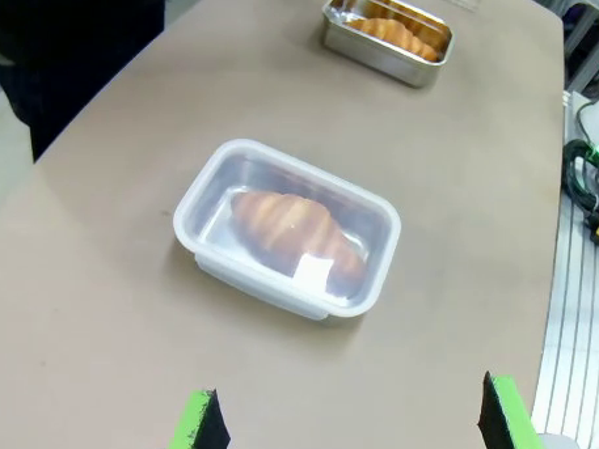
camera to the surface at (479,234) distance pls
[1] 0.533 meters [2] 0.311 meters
[1]
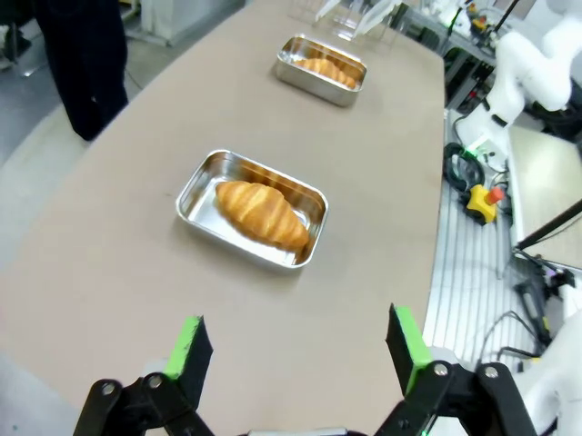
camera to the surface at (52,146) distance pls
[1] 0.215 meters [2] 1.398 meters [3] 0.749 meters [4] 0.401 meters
[2]
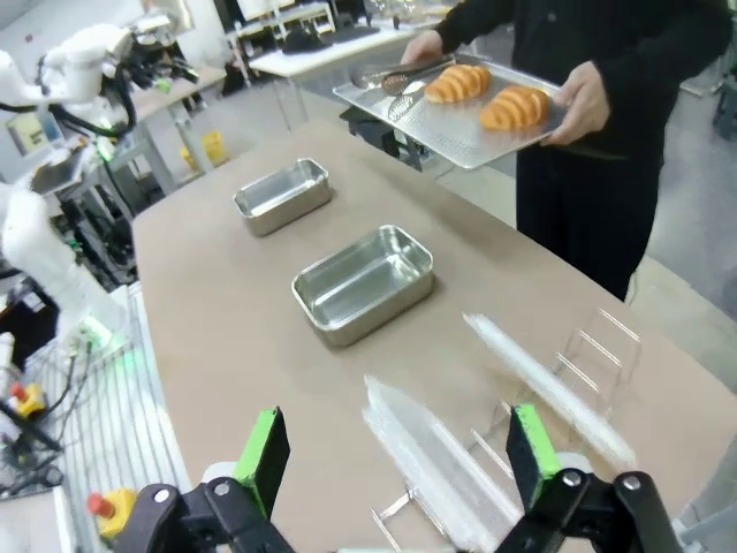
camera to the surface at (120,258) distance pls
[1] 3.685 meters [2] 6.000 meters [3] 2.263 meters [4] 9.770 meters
[3]
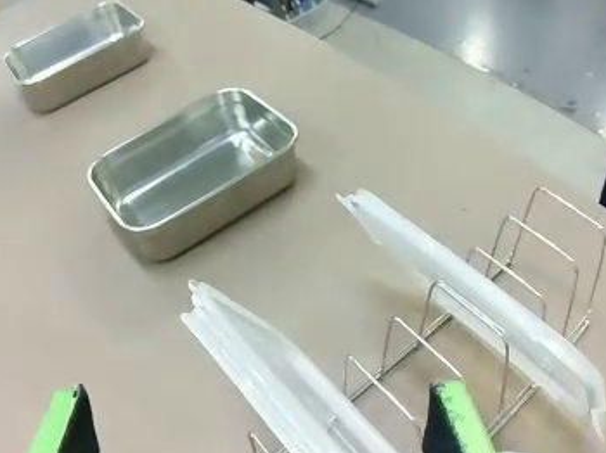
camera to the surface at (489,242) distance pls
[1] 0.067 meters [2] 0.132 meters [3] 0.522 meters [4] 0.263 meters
[3]
